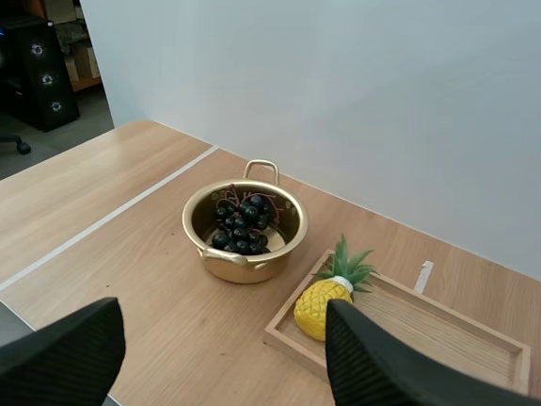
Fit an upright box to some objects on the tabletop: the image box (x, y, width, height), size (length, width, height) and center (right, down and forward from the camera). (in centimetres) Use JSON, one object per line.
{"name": "gold metal pot", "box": [183, 160, 125, 124], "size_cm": [16.4, 16.0, 8.9], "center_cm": [-3.5, 3.8, 50.0]}

